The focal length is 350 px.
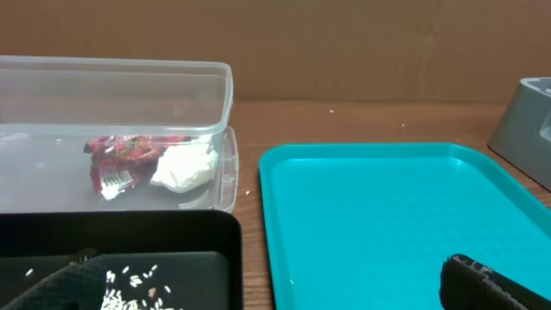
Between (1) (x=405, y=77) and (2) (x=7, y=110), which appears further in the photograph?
(1) (x=405, y=77)

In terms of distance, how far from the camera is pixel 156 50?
55.3 centimetres

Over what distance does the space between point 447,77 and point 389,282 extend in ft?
1.530

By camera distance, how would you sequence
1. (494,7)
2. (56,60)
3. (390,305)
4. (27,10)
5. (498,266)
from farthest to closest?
(494,7), (27,10), (56,60), (498,266), (390,305)

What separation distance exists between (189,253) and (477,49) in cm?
58.8

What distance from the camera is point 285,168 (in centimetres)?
42.8

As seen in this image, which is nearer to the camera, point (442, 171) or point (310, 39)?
point (442, 171)

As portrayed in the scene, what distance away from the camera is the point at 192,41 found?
552mm

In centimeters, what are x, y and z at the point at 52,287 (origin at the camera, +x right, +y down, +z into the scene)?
(-4.7, 2.8, 7.4)

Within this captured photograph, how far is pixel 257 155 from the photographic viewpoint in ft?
1.506

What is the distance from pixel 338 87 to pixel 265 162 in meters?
0.268

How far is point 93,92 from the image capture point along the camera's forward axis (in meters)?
0.444

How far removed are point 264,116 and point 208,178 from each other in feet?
0.710

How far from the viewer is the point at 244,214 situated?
0.363 metres

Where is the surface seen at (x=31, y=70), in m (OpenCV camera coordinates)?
(-0.298, -0.103, 0.422)

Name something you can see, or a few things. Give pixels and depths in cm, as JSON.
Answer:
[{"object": "cardboard wall", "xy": [285, 13], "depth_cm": 54.3}]

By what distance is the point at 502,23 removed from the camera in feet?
1.925

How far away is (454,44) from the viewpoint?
59.8 centimetres
